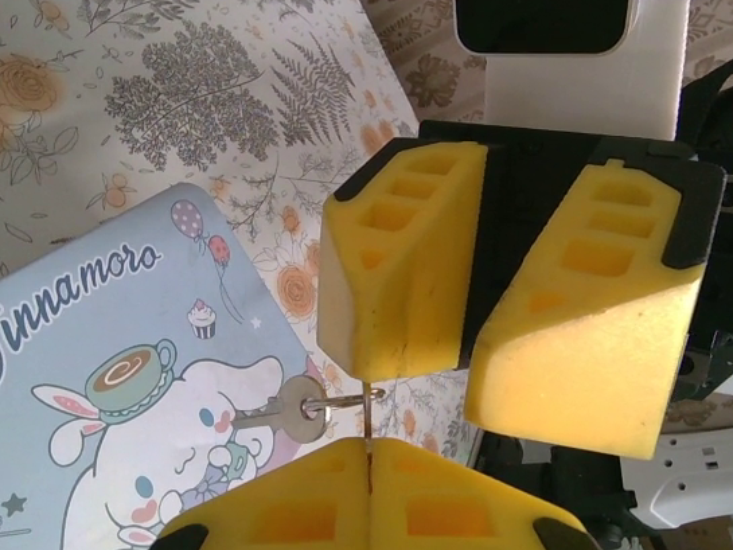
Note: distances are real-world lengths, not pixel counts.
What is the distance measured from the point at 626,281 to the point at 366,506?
0.164 ft

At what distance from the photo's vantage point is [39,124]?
10.14 inches

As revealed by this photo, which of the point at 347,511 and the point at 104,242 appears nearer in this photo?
the point at 347,511

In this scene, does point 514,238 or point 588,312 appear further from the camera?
point 514,238

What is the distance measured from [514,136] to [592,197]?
0.139 feet

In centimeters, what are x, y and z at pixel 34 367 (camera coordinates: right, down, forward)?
(-10.3, 2.9, 15.9)

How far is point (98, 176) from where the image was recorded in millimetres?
277

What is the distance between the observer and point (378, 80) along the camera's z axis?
1.921 feet

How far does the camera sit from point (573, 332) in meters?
0.074

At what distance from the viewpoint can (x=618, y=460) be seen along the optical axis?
44.6cm

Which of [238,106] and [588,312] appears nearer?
[588,312]

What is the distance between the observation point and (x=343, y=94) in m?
0.511

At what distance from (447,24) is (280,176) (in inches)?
13.98

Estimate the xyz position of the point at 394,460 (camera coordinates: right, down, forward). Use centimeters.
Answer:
(0.4, 2.9, 8.1)

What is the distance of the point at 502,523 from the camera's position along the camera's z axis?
64 mm

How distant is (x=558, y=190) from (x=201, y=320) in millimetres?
148

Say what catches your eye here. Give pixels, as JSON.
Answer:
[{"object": "silver key", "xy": [279, 412]}]

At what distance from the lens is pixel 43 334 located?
6.44 inches
